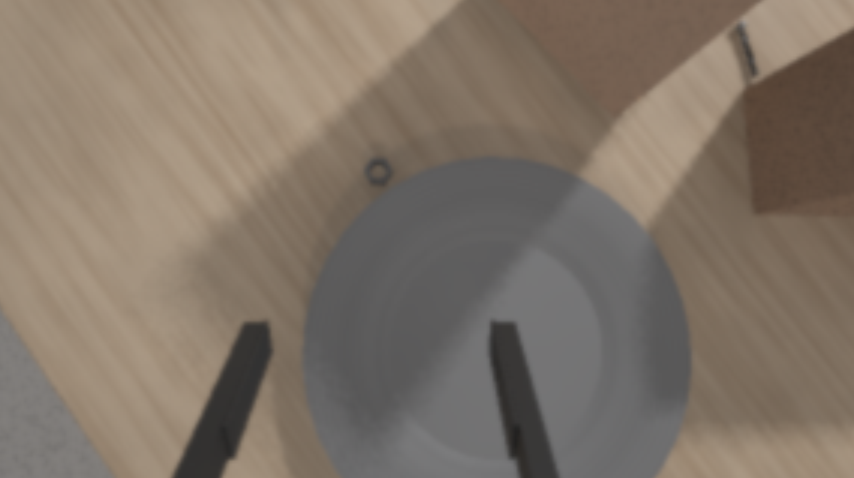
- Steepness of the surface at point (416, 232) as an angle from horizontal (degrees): 16°
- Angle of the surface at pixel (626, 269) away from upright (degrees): 79°
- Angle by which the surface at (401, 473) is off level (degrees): 12°
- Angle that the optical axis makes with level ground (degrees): 81°
